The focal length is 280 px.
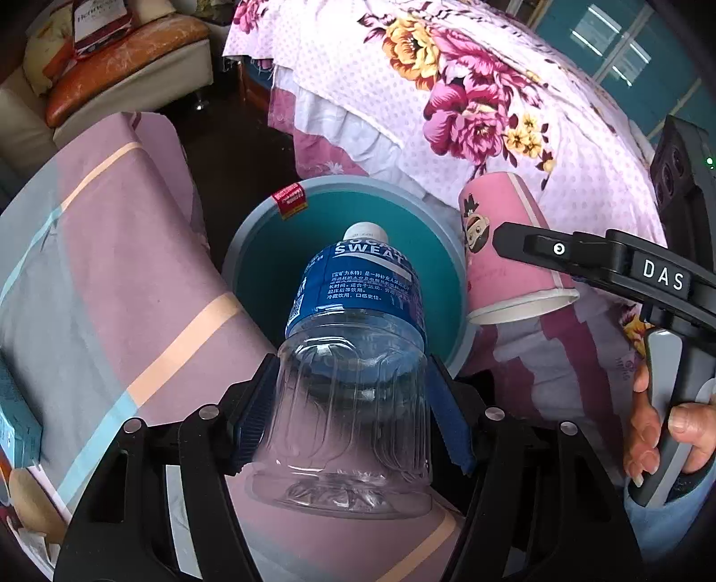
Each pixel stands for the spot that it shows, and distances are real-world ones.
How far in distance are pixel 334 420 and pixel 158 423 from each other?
12.6 centimetres

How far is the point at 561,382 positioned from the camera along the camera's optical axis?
354 millimetres

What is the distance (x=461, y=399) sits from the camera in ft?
0.265

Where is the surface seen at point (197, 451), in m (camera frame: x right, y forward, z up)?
(-0.039, 0.054, -0.041)

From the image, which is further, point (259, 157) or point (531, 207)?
point (259, 157)

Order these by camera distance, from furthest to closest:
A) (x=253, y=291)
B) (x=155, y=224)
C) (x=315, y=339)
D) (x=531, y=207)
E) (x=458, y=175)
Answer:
(x=458, y=175) → (x=253, y=291) → (x=155, y=224) → (x=531, y=207) → (x=315, y=339)

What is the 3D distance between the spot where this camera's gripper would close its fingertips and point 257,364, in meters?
0.055

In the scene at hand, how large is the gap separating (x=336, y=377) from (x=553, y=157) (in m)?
0.302

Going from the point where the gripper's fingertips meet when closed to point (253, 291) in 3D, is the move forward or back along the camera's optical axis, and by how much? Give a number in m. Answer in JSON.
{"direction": "forward", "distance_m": 0.131}

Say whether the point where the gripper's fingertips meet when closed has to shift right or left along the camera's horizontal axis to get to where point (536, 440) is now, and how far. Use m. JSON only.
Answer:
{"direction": "right", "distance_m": 0.058}

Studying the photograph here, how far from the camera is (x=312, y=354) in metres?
0.094

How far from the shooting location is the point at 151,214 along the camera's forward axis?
16.0cm

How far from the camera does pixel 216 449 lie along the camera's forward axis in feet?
0.199

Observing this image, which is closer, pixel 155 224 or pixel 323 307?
pixel 323 307

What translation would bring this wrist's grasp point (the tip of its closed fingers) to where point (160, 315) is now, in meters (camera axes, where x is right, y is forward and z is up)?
(-0.118, 0.011, 0.020)

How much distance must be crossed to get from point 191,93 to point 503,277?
4.192ft

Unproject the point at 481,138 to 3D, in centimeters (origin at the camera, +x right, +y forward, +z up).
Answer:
(15.1, 25.5, 17.6)

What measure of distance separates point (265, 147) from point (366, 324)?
96.8cm

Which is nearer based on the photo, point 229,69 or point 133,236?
point 133,236

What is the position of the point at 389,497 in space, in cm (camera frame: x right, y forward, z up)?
(1.2, 6.9, -6.5)

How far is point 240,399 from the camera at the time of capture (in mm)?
79

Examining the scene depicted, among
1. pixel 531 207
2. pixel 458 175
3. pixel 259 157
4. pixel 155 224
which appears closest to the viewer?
pixel 531 207

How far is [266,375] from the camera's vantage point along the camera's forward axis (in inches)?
3.57

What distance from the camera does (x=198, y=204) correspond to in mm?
385

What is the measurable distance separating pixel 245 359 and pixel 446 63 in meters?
0.345

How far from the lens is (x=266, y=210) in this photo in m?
0.240

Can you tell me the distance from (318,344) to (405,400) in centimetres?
3.6
